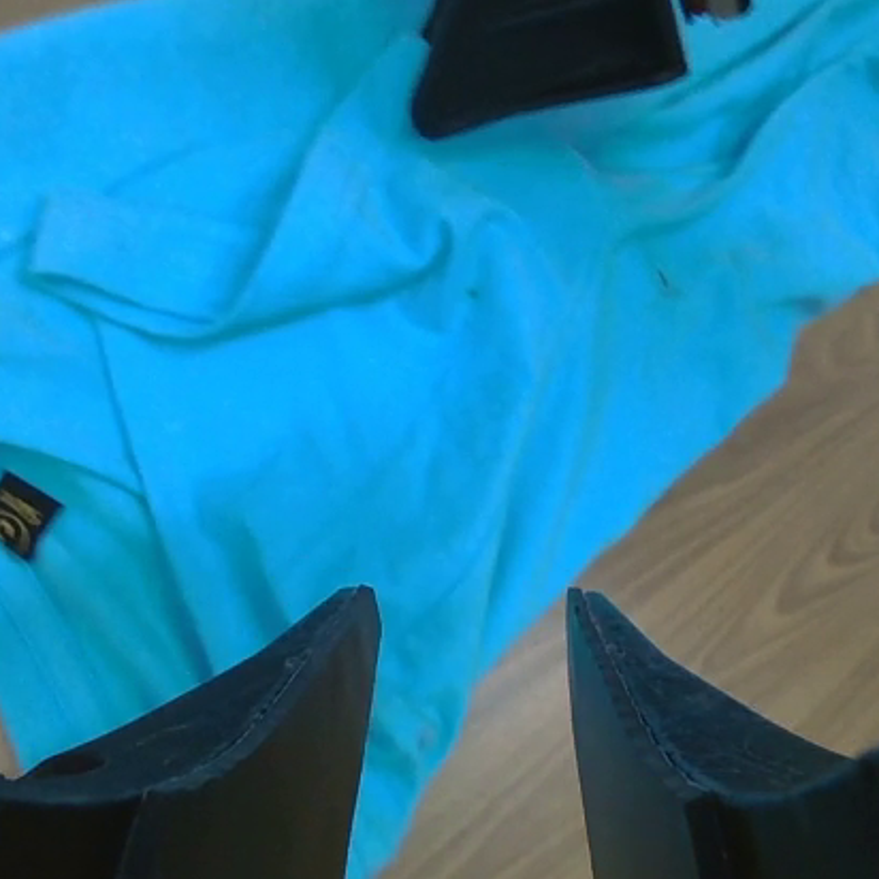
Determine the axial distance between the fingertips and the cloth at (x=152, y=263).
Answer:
4.2 in
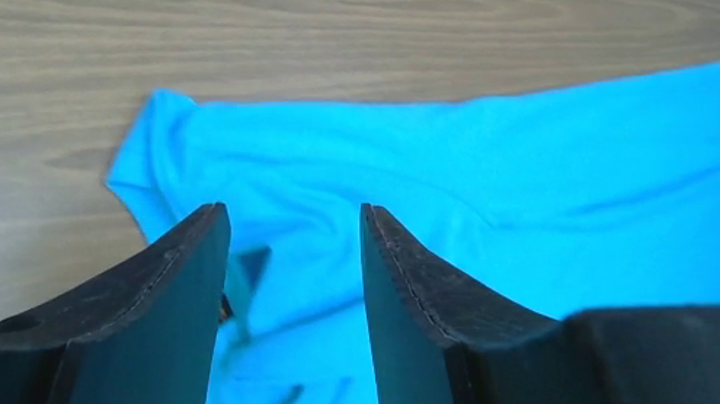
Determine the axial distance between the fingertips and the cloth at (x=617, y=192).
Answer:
6.9 in
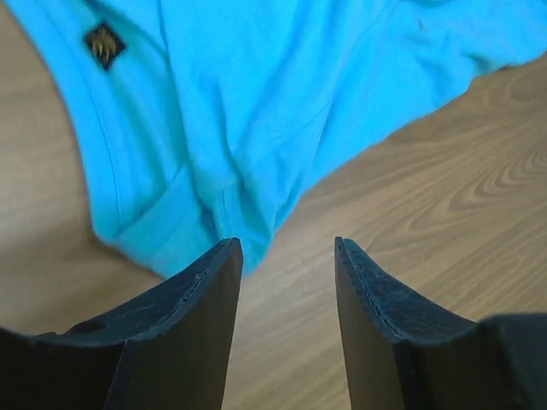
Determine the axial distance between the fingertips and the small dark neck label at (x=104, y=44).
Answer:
4.0 in
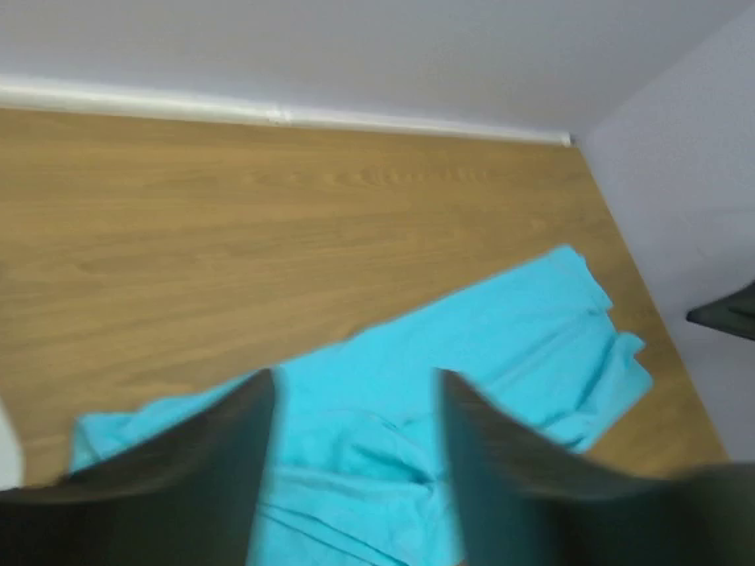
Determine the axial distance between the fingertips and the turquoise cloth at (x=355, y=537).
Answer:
1.5 in
